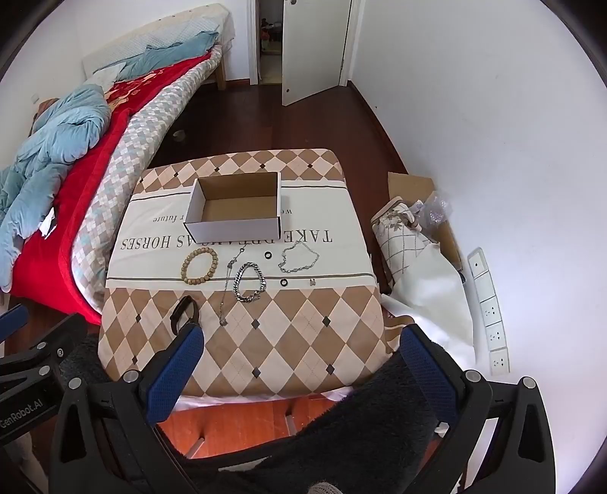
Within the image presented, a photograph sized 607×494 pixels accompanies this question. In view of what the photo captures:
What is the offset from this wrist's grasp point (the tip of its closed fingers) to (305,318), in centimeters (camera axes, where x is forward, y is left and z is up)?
(26.6, -0.4, -6.6)

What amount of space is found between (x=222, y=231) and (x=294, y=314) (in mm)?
203

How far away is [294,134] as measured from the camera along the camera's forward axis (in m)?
1.36

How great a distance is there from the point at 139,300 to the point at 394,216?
83.5 centimetres

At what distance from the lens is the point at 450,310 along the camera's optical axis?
0.65 meters

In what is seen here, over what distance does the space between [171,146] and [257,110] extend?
0.70m

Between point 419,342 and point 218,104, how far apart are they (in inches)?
83.96

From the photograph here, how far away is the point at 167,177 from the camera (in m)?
0.54

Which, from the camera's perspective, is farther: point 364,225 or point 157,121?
point 364,225

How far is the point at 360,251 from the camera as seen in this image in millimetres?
463

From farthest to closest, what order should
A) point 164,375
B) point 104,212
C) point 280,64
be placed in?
1. point 280,64
2. point 104,212
3. point 164,375

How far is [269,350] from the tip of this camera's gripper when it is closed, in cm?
27.0

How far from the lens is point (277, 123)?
1421 millimetres

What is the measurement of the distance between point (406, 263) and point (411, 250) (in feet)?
0.19

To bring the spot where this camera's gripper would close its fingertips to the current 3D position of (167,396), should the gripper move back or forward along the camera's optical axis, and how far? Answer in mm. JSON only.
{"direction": "back", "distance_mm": 63}

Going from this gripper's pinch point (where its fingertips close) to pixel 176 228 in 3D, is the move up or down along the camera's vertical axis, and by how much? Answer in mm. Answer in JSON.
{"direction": "up", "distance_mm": 102}

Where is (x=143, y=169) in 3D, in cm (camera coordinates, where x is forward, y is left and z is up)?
(62.5, 54.3, 30.5)

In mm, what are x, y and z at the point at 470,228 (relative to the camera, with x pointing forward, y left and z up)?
(701, -626, 111)

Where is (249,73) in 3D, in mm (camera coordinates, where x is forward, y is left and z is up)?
(1679, 498, 1756)

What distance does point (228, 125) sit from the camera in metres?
1.40

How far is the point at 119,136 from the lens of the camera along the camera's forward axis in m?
0.58

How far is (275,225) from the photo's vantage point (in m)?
0.42

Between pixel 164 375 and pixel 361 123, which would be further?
pixel 361 123

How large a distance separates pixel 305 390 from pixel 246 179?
0.42 meters

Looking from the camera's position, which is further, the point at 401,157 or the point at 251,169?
the point at 401,157

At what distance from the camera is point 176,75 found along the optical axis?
2.940ft

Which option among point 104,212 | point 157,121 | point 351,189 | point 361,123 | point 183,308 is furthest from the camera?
point 361,123
